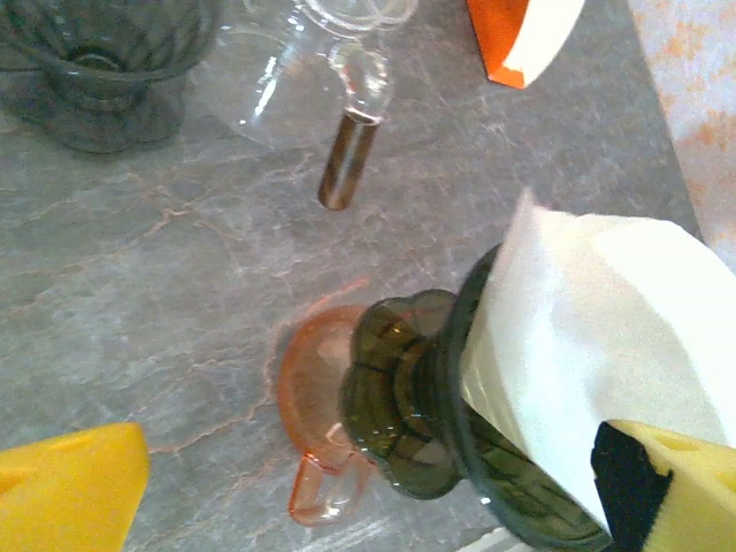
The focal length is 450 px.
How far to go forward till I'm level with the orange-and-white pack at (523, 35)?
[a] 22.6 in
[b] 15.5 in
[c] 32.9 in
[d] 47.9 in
b
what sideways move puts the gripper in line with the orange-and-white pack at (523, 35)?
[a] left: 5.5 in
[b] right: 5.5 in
b
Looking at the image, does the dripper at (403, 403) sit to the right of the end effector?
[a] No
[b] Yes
b
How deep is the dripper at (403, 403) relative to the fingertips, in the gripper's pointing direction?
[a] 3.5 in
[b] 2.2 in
a
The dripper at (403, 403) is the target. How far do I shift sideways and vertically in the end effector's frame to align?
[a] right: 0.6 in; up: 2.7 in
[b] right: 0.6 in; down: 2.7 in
b
